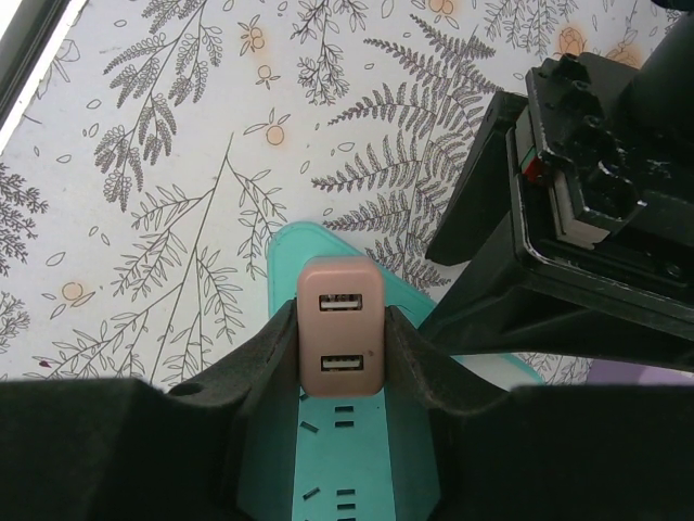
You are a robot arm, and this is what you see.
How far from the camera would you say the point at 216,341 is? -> 190 millimetres
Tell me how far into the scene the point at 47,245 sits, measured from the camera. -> 169 millimetres
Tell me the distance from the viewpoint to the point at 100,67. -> 171 millimetres
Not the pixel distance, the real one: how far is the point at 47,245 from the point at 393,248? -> 149 millimetres
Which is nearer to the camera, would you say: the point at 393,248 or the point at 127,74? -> the point at 127,74
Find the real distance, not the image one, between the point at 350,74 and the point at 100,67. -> 106 millimetres
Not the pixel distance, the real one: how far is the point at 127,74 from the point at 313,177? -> 87 millimetres
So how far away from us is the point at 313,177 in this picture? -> 198 millimetres
